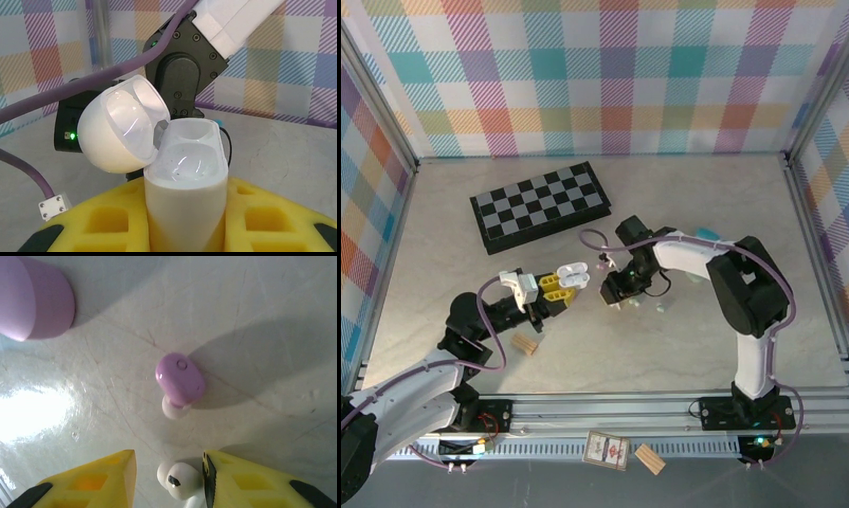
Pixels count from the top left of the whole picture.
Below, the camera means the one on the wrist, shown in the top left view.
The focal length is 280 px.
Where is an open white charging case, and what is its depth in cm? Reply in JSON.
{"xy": [183, 202], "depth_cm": 6.0}
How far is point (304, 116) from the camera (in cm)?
74.4
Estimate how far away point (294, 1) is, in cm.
67.6
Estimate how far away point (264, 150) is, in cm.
56.0
